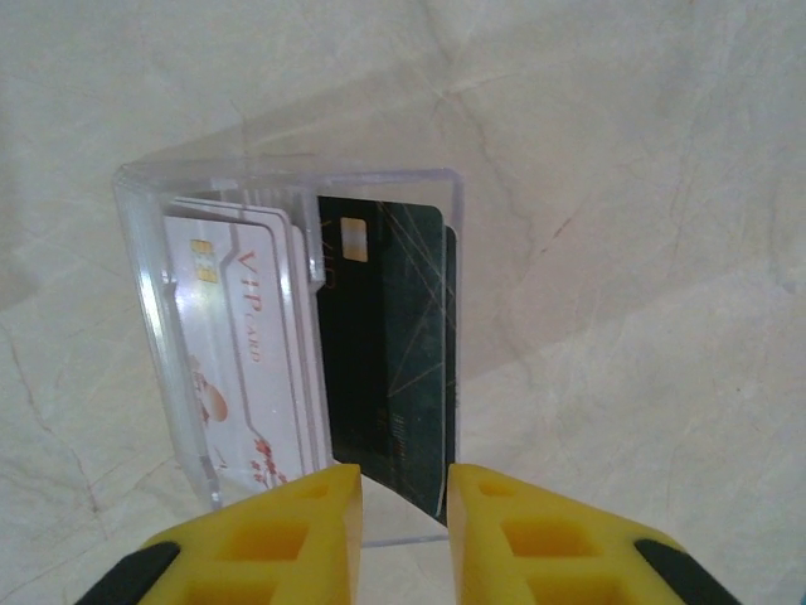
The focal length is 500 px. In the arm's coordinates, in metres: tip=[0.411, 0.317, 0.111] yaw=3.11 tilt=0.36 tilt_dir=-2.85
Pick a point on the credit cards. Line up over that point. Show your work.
Credit cards: pixel (316, 354)
Spot straight below the gripper: (345, 377)
Gap right in the image ≈ -0.008 m
Gap up in the image ≈ 0.012 m
Image right, in the arm's axes = (cos(yaw), sin(yaw)) = (cos(3.11), sin(3.11)) = (-1.000, 0.032)
Image up, in the arm's axes = (-sin(yaw), cos(yaw)) = (-0.032, -1.000)
Move = gap right · image right + gap up · image up = -0.008 · (-1.000, 0.032) + 0.012 · (-0.032, -1.000) = (0.008, -0.012) m
Target = tip + move = (0.411, 0.317) + (0.008, -0.012) = (0.419, 0.305) m
Length of the move = √(0.008² + (-0.012)²) = 0.014 m
Already lined up (within 0.02 m)? 0.014 < 0.02, so yes
